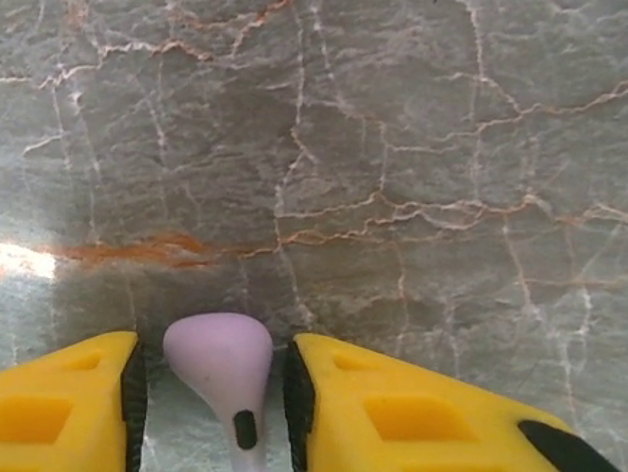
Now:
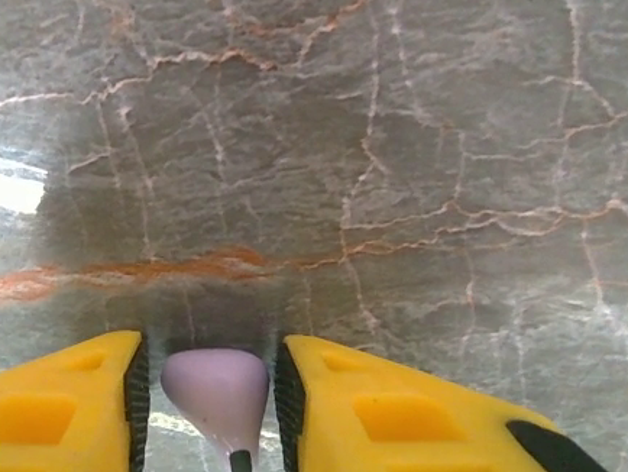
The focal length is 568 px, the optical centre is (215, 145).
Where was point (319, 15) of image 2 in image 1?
[249, 11]
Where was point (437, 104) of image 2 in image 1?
[358, 97]
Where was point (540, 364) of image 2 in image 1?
[476, 368]
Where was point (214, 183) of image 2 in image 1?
[156, 167]
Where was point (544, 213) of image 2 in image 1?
[466, 206]
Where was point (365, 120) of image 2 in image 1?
[293, 110]
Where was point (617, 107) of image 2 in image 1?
[521, 104]
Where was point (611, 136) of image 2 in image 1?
[519, 131]
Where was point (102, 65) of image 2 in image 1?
[58, 53]
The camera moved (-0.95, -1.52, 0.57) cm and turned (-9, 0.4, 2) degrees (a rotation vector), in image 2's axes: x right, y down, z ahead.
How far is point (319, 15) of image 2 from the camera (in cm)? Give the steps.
Match in image 1: (249, 11)
Lens distortion: small
Without the rotation = (249, 11) rotated by (9, -0.4, -2) degrees = (240, -89)
Shift in y = -89 - 15 = -104 px
Pixels from centre = -89 - 145 = -234 px
Depth = (focal length * move down - pixels from centre * move ahead) / shift = (568 * (-1.52) - (-234) * 0.57) / (-104) = (-863.36 - (-133.38)) / (-104) = -729.98 / (-104) = 7.0 cm
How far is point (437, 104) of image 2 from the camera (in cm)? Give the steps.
Match in image 1: (358, 97)
Lens distortion: small
Without the rotation = (358, 97) rotated by (9, -0.4, -2) degrees = (354, 0)
Shift in y = 0 - 104 = -104 px
Pixels from centre = 0 - 145 = -145 px
Depth = (focal length * move down - pixels from centre * move ahead) / shift = (568 * (-1.52) - (-145) * 0.57) / (-104) = (-863.36 - (-82.65)) / (-104) = -780.71 / (-104) = 7.5 cm
